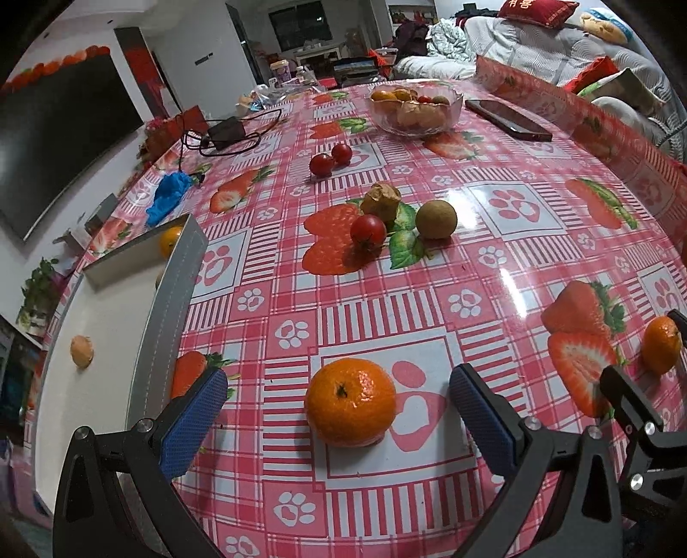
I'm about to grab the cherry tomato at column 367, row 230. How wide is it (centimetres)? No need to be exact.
2 centimetres.

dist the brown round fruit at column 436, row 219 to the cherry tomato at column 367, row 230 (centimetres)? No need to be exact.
4 centimetres.

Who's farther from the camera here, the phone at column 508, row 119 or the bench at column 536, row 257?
The phone.

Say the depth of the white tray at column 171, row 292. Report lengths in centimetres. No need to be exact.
16 centimetres.

